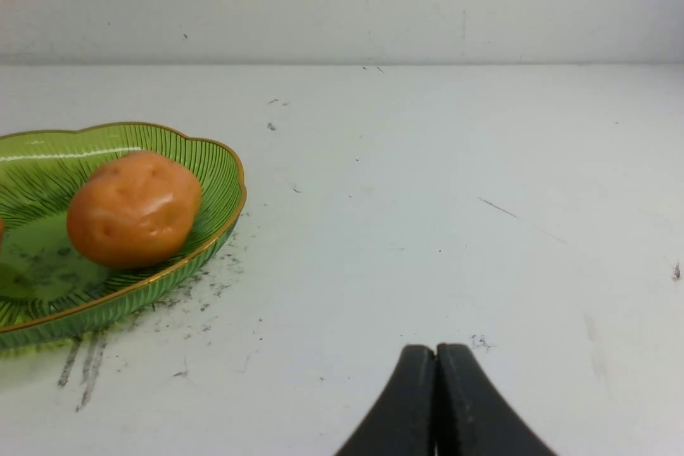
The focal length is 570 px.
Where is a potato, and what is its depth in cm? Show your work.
Location: (132, 207)
Endpoints: (107, 266), (160, 154)
Apparent size = sqrt((160 - 107)**2 + (266 - 154)**2) = 124 px
Actual size ~ 7.9 cm
Depth = focal length * actual size / apparent size = 570 * 7.9 / 124 = 36.3 cm
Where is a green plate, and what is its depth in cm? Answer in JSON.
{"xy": [208, 159], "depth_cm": 44.0}
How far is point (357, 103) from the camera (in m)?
0.64
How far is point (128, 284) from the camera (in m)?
0.36
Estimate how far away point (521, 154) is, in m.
0.54
